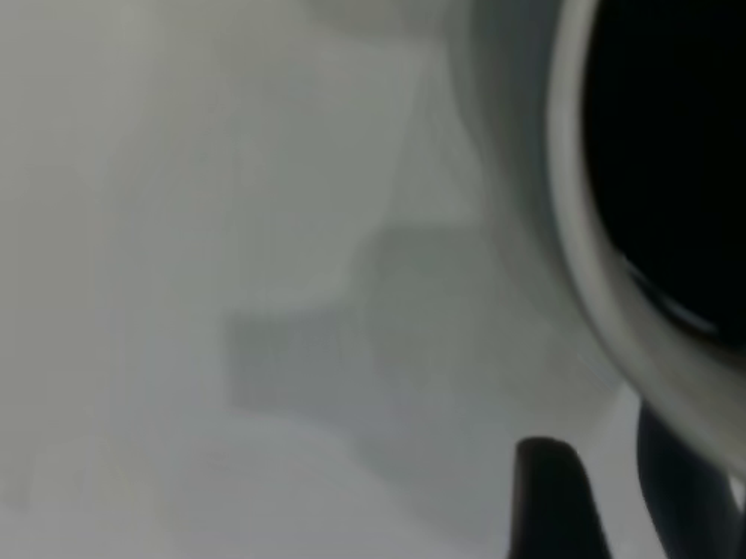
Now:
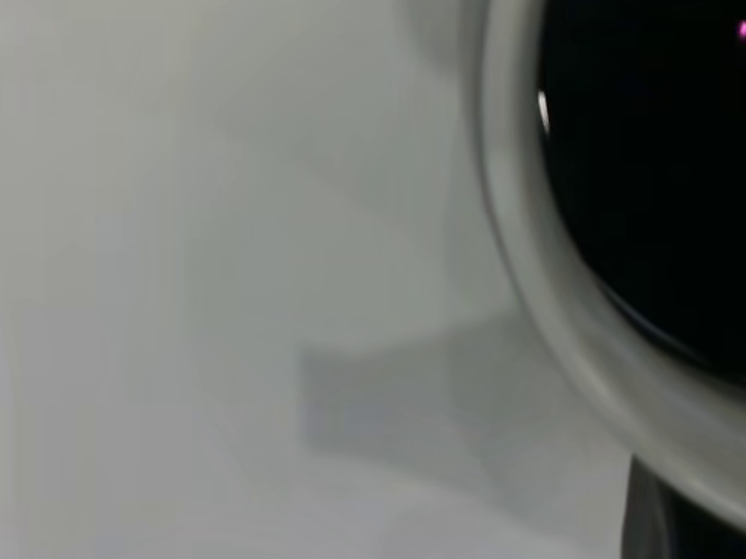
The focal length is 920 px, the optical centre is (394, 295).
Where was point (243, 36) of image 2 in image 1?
out of view
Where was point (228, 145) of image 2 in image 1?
out of view
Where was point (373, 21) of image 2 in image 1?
out of view
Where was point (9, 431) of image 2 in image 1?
out of view
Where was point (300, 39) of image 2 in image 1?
out of view
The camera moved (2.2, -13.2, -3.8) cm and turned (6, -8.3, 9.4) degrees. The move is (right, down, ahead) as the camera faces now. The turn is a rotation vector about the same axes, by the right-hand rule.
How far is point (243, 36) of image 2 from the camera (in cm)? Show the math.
Match in image 1: out of view, so can't triangulate
Estimated depth ≈ 18.6 cm
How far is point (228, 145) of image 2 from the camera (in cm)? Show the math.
Match in image 1: out of view, so can't triangulate
Estimated depth ≈ 19.4 cm
